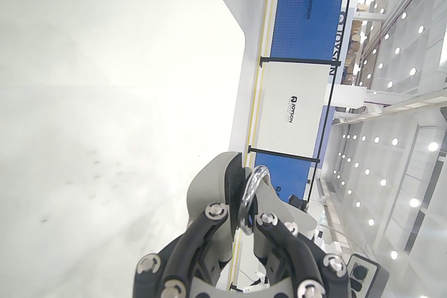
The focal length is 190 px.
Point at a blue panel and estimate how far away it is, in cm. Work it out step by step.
Position in the image: (305, 9)
Edge pixels: (276, 5), (338, 14)
Apparent size = √((338 - 276)² + (14 - 5)²) = 63 px
True size ≈ 87.3 cm
Depth = focal length × true size / apparent size = 190 × 87.3 / 63 = 263.3 cm
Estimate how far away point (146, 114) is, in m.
0.269
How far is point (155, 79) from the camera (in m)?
0.268
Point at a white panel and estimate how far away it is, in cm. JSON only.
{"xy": [293, 111], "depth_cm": 293.6}
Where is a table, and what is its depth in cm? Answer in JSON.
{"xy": [118, 80], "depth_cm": 21.6}
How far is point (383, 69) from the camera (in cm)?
836.1
